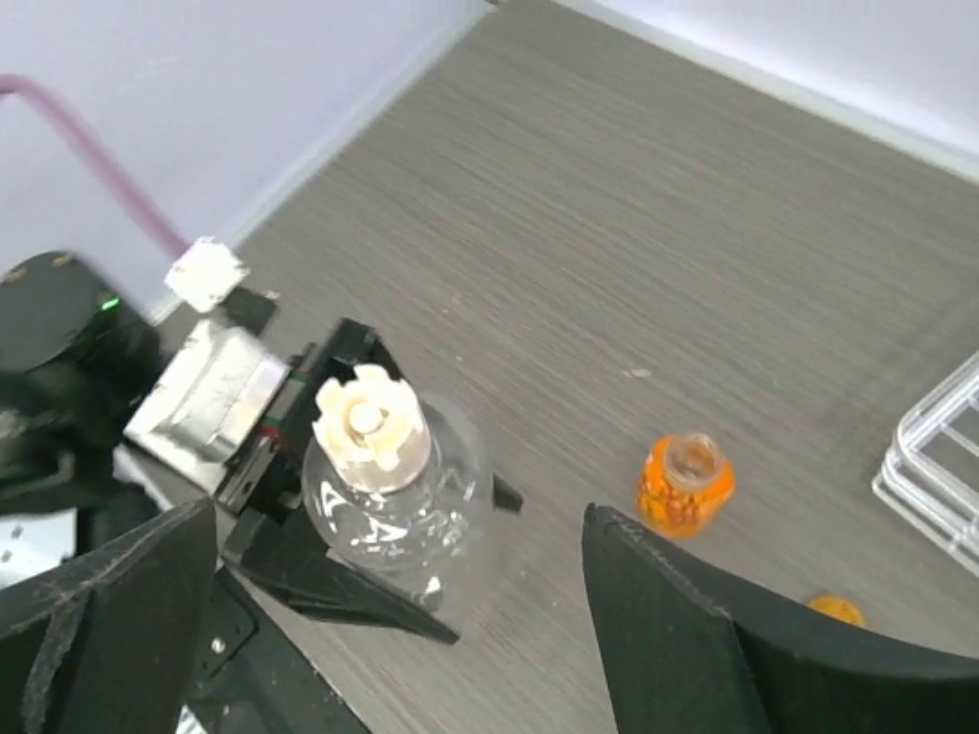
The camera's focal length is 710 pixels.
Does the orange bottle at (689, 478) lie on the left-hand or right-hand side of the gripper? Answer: Right
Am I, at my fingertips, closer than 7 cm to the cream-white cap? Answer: Yes
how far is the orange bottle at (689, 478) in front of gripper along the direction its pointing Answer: About 20.4 cm
